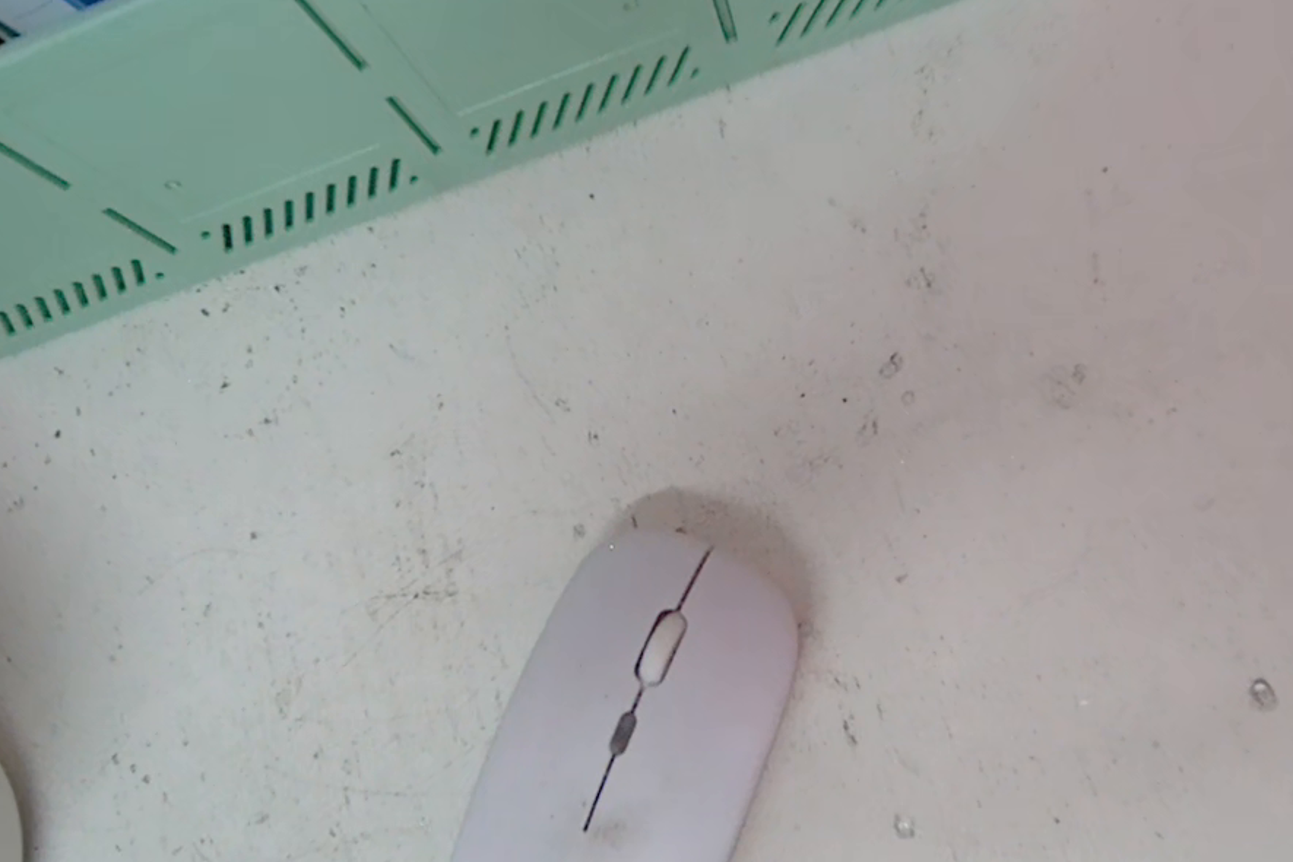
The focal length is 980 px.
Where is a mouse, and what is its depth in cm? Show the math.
Pixel: (617, 783)
Opposite edges: (485, 759), (731, 852)
Apparent size = sqrt((731 - 485)^2 + (852 - 759)^2) = 263 px
True size: about 5.7 cm
Distance = focal length * true size / apparent size = 980 * 5.7 / 263 = 21.2 cm
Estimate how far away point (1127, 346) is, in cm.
22.4
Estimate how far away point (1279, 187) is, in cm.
22.4
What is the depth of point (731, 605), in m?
0.215
